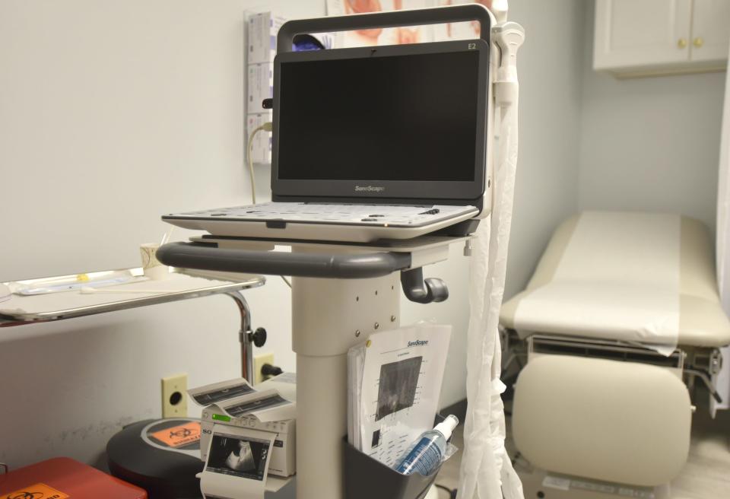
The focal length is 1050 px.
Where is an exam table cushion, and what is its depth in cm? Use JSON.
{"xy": [603, 419], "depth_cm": 277.6}
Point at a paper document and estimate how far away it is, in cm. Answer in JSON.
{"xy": [395, 388], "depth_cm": 178.2}
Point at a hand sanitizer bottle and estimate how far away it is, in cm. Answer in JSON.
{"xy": [428, 449], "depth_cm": 180.6}
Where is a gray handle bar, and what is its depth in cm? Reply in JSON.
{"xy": [307, 265], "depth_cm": 148.4}
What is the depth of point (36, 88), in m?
1.961
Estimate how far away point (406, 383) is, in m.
1.809
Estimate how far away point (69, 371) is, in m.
2.052
